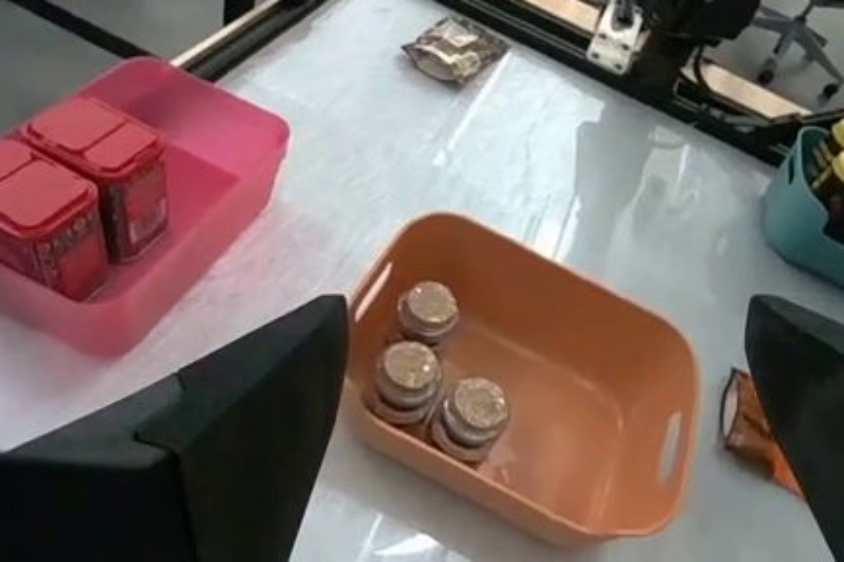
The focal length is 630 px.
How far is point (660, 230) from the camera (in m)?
0.590
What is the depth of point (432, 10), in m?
0.728
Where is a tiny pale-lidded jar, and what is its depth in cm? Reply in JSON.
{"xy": [407, 366], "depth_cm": 34.4}
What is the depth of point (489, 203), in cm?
54.4
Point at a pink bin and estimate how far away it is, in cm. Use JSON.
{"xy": [226, 140], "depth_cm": 45.8}
